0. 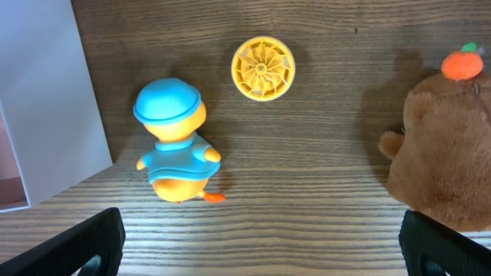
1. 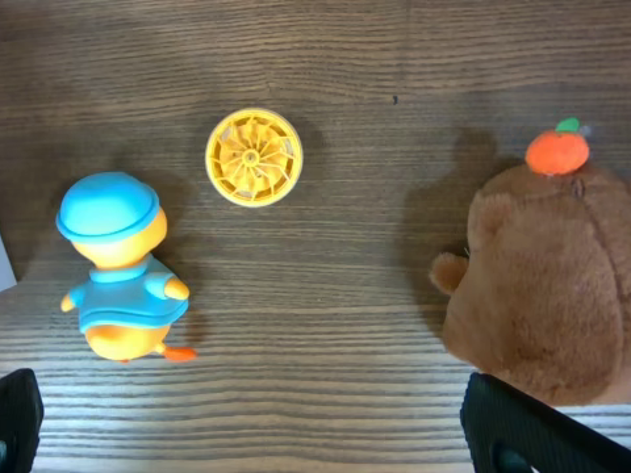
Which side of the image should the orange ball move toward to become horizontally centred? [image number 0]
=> left
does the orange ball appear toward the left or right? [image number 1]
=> right
